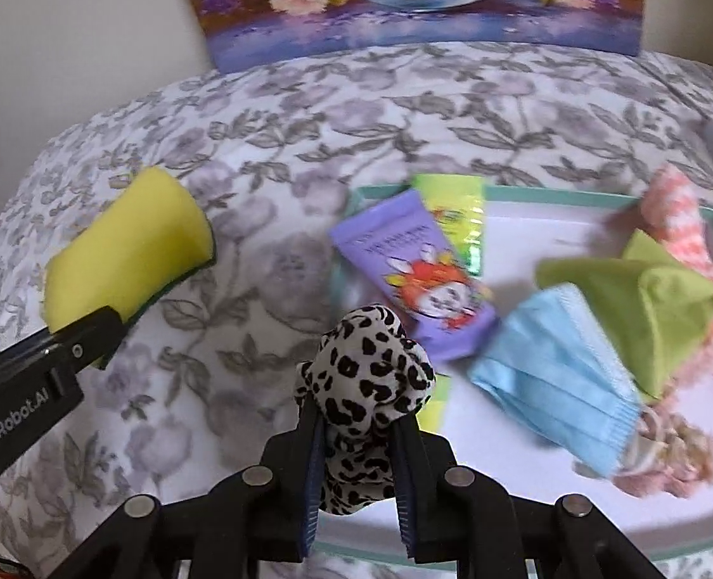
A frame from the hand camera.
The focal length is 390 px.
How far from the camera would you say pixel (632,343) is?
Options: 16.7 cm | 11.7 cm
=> 16.7 cm
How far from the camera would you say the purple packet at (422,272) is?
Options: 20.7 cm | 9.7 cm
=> 20.7 cm
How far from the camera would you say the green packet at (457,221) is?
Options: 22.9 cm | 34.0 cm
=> 22.9 cm
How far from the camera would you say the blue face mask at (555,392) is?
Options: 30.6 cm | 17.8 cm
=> 17.8 cm
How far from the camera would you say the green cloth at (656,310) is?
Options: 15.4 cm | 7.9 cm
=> 15.4 cm
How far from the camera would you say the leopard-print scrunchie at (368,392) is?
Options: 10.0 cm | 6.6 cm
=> 10.0 cm
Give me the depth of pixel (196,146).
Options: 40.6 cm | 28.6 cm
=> 40.6 cm
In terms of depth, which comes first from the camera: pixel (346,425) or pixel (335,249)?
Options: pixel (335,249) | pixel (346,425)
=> pixel (346,425)
